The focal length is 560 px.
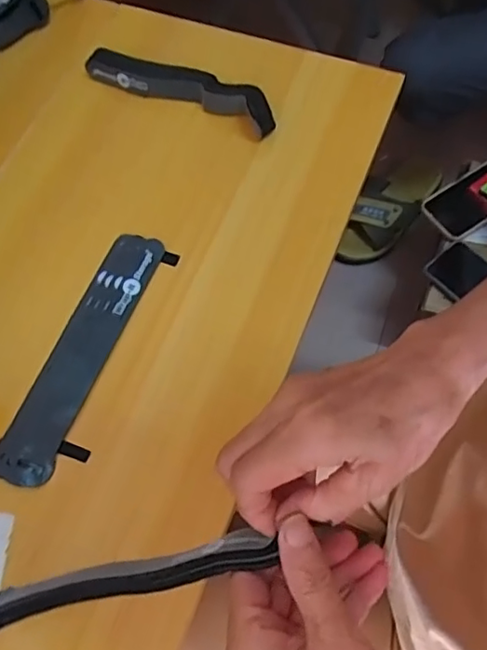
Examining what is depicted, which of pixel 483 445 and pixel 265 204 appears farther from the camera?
pixel 265 204

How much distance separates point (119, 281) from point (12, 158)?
0.642 feet

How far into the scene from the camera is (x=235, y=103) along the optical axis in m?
0.49

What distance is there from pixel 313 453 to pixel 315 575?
0.05 meters

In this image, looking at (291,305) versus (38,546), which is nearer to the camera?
(38,546)

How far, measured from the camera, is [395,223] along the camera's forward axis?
37.78 inches

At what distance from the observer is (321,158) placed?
1.621 feet

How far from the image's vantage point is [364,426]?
241 millimetres

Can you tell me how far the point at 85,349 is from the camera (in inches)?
16.56

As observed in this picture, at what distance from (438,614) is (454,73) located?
65.8cm

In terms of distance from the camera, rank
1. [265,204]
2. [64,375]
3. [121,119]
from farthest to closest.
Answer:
[121,119] → [265,204] → [64,375]

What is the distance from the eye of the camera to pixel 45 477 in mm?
389

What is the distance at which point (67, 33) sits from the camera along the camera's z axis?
22.41 inches

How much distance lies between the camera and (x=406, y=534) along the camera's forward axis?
363mm

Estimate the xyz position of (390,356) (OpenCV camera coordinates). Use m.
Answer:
(0.071, 0.015, 0.268)

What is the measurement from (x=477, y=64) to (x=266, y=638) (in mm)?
734

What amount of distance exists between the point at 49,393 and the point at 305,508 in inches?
9.04

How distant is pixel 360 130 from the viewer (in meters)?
0.51

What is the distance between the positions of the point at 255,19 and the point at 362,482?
1.08 meters

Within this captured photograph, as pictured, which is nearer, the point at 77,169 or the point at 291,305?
the point at 291,305

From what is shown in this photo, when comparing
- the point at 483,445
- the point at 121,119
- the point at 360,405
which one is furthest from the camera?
the point at 121,119

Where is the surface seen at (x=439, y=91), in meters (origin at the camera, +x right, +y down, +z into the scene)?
(0.262, -0.311, 0.733)

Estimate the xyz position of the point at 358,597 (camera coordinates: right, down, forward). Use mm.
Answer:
(56, 133, 276)
